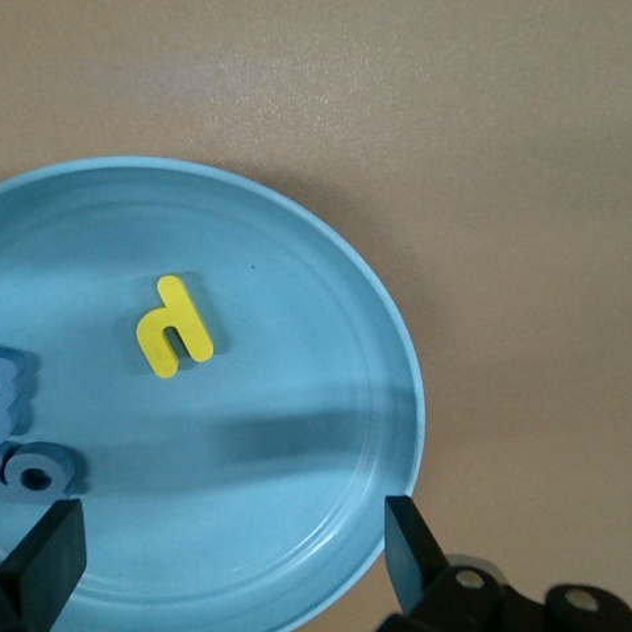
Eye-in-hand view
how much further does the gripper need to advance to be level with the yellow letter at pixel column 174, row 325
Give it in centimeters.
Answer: 2.3 cm ahead.
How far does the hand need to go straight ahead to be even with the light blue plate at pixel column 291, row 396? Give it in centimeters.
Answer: About 3.8 cm along the axis.
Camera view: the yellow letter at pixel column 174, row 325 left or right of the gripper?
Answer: left
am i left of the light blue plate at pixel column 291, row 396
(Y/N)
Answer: Y.
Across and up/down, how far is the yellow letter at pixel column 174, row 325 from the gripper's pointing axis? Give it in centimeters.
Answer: Move the gripper 2.2 cm left and 5.5 cm up.
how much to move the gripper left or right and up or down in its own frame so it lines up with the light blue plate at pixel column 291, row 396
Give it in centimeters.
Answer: Go 2.0 cm right and 2.5 cm up.
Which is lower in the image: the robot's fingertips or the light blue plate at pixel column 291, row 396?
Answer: In the image, the robot's fingertips appear lower than the light blue plate at pixel column 291, row 396.
